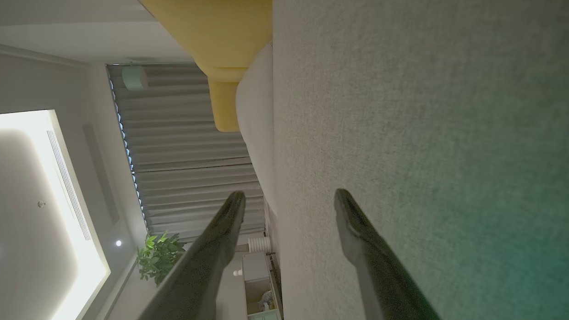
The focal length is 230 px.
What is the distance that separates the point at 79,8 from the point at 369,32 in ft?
6.83

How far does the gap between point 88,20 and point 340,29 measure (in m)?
2.02

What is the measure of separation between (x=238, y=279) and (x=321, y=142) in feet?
11.64

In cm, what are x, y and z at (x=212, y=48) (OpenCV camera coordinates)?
(-29.2, -44.8, 94.8)

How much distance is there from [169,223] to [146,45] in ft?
9.46

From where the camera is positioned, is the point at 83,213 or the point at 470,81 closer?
the point at 470,81

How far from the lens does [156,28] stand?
170.6cm

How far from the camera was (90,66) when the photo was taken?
310.3 cm

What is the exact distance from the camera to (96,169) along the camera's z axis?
3187 mm

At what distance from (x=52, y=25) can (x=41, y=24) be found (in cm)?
6.2

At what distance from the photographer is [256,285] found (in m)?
2.73

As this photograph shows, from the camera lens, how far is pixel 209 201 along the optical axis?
3.96 meters

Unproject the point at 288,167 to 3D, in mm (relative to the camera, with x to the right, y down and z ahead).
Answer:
(5, 9, 273)

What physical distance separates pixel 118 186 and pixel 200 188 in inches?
48.79

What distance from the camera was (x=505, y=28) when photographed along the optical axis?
0.07 m

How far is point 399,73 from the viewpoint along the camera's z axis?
104 mm

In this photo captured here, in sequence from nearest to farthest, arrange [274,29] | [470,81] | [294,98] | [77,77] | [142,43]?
[470,81], [294,98], [274,29], [142,43], [77,77]

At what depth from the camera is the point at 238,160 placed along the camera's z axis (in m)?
3.88

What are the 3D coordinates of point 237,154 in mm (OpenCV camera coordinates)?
(-804, -92, 3852)

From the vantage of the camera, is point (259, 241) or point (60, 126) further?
point (259, 241)

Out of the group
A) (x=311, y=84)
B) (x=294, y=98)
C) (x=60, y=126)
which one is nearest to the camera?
(x=311, y=84)

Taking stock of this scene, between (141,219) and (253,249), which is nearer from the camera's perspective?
(253,249)

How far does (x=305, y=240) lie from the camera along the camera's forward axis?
23.3 cm
